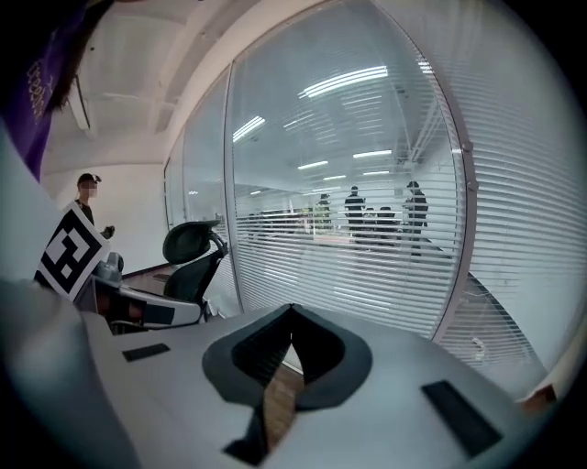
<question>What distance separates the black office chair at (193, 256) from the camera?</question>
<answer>19.5 inches.</answer>
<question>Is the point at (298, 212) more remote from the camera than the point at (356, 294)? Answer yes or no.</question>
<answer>Yes.</answer>
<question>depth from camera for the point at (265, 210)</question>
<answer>23.9 inches.</answer>
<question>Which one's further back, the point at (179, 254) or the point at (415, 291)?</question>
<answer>The point at (179, 254).</answer>
